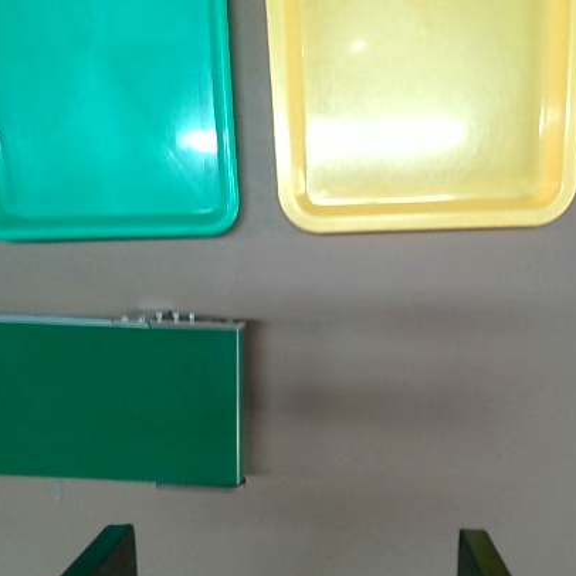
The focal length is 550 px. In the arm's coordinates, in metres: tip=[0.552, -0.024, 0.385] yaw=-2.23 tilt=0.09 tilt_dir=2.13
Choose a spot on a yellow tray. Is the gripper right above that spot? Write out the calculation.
Yellow tray: at (427, 114)
Where the gripper would land: (335, 325)
Error right in the picture ≈ 0.085 m
Error up in the picture ≈ 0.195 m
Picture right, in the arm's axes = (cos(yaw), sin(yaw)) = (cos(-2.23), sin(-2.23)) = (-0.612, -0.790)
Picture up, in the arm's axes = (-sin(yaw), cos(yaw)) = (0.790, -0.612)
Move = error right × picture right + error up × picture up = 0.085 × (-0.612, -0.790) + 0.195 × (0.790, -0.612) = (0.102, -0.186) m
Target = tip + move = (0.552, -0.024) + (0.102, -0.186) = (0.654, -0.210) m
Distance to move = √(0.102² + (-0.186)²) = 0.212 m
Lined up (within 0.02 m)? 0.212 ≥ 0.02, so no
